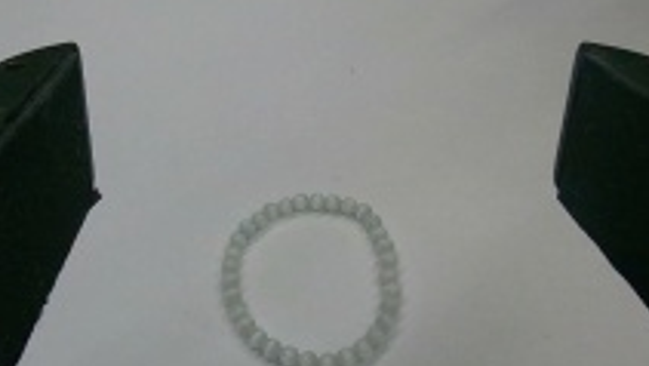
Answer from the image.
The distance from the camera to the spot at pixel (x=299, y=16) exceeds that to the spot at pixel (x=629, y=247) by 24 cm.
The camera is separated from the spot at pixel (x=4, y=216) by 8 cm.
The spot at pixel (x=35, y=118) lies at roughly 8 cm from the camera.
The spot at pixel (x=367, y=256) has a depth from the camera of 23 cm.
